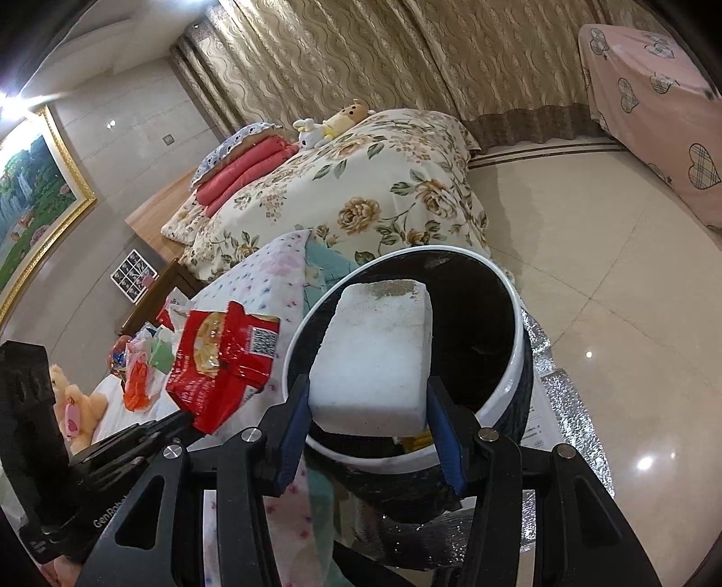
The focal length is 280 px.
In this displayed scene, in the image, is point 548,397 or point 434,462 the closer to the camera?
point 434,462

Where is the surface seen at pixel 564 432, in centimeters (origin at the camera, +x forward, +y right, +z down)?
(28.2, 27.0, 16.8)

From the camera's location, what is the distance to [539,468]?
0.062m

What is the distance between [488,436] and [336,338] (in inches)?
3.01

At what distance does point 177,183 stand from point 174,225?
0.439m

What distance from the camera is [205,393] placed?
0.389 feet

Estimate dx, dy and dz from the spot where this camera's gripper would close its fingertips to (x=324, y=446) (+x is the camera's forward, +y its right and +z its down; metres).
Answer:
(0.037, -0.029, 0.054)

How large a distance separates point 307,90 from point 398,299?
211.8cm

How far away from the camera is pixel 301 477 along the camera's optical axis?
0.168 m

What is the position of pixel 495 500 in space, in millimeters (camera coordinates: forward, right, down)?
(50, 31, 46)

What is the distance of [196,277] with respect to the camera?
137.3 centimetres

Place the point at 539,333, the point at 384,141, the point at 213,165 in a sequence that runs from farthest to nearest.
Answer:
the point at 213,165 > the point at 384,141 > the point at 539,333

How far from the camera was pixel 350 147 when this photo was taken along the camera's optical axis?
79.6 cm

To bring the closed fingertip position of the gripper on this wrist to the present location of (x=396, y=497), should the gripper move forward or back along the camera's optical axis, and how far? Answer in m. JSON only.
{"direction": "forward", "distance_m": 0.021}

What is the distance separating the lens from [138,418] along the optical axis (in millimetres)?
281

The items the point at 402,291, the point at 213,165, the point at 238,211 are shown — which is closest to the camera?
the point at 402,291

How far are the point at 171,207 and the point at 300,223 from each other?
1242 mm

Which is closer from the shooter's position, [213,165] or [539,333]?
[539,333]

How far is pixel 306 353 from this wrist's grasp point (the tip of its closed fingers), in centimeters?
14.1

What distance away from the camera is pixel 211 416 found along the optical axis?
0.371 feet

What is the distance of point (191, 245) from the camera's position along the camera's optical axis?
1.394 m

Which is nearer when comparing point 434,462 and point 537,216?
point 434,462

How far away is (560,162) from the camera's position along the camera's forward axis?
1076 mm

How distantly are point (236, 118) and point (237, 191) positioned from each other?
3.776ft

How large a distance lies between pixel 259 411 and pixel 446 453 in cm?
16.1

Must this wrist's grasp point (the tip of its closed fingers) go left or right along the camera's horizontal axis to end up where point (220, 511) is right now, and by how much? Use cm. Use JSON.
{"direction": "left", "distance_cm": 3.5}

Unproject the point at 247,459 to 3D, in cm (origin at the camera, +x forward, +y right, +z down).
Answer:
(6.5, -3.4, 4.2)
